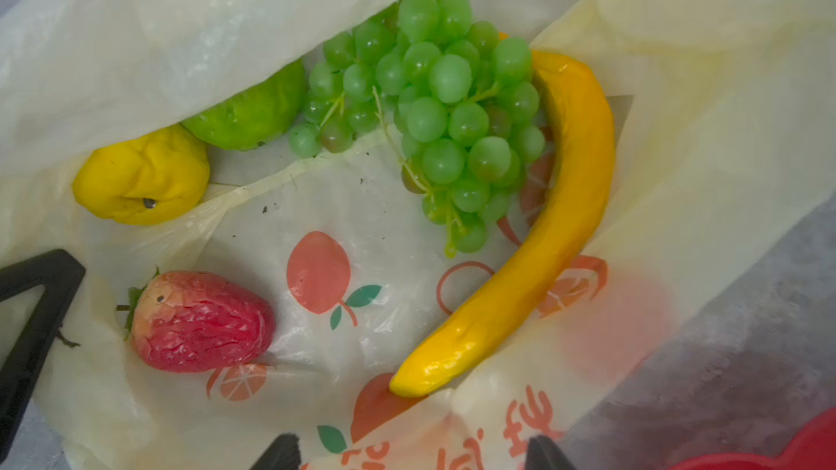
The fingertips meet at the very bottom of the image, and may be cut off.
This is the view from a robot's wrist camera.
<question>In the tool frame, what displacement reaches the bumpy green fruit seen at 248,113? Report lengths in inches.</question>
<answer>left 3.4 in, then up 2.1 in, then forward 5.4 in</answer>
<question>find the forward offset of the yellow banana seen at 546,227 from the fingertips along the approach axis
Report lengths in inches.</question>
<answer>4.1 in</answer>
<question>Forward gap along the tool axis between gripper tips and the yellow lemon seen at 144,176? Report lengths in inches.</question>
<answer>4.7 in</answer>
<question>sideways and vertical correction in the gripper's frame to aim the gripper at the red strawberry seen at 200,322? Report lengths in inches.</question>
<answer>left 4.3 in, then down 1.4 in</answer>
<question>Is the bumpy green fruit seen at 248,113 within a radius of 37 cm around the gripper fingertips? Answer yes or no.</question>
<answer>yes</answer>
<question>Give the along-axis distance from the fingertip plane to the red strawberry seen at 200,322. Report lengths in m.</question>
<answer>0.093 m</answer>
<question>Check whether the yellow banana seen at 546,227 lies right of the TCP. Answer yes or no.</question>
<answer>yes</answer>
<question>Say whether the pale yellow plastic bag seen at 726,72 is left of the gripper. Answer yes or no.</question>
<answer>no</answer>
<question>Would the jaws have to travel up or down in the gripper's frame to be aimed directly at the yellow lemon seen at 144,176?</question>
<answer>up</answer>
